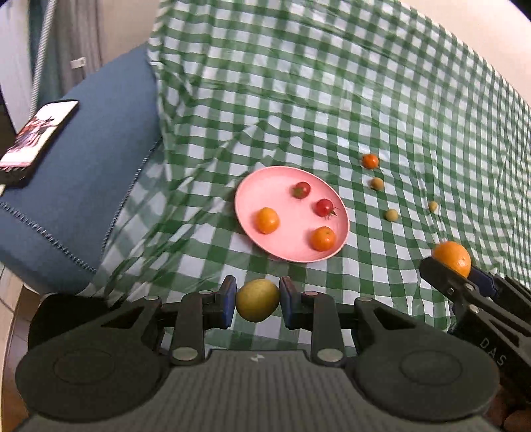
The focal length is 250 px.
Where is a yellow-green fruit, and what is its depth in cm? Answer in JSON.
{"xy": [259, 297], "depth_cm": 12.7}
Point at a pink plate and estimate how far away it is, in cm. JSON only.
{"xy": [266, 188], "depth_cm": 43.7}
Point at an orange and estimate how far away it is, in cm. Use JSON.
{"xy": [450, 254], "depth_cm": 14.1}
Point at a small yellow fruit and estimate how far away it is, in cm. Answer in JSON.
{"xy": [391, 215], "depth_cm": 45.0}
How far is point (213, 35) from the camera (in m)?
0.468
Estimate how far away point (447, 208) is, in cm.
52.6
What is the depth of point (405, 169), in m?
0.563
